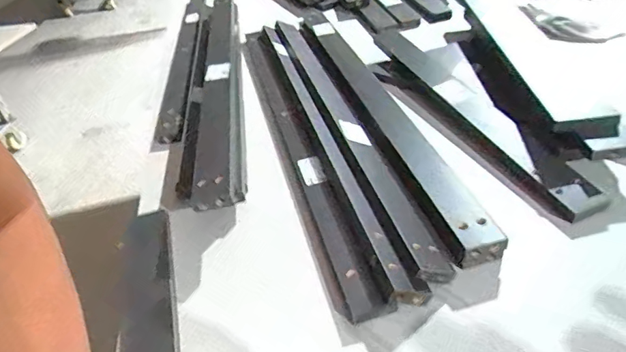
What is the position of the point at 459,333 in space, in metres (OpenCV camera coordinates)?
(0.146, 0.156, 0.466)

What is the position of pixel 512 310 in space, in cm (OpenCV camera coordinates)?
(20.6, 13.9, 48.6)

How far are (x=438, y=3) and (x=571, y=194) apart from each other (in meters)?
0.799

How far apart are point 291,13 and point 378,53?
397 millimetres

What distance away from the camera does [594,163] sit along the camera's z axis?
2.018 ft

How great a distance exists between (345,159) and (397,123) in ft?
0.501

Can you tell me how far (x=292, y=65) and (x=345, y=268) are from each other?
1.711ft

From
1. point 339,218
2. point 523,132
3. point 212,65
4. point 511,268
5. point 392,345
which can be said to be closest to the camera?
point 392,345

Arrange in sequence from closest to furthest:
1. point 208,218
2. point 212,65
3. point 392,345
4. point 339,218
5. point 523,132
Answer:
point 392,345
point 339,218
point 523,132
point 208,218
point 212,65

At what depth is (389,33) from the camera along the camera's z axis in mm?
1005

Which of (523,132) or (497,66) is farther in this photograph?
(497,66)

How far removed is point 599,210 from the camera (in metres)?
0.557

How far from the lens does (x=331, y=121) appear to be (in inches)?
29.56

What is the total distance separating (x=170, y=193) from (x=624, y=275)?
57.7 cm

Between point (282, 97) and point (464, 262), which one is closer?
point (464, 262)

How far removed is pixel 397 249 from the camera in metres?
0.517

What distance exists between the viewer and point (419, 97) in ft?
2.690

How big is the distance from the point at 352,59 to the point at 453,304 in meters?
0.574

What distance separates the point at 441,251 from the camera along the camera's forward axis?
52.5 cm

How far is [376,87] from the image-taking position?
86.1 centimetres

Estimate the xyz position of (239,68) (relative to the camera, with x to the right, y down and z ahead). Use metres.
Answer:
(-0.159, -0.233, 1.020)

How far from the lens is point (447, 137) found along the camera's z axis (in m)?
0.739
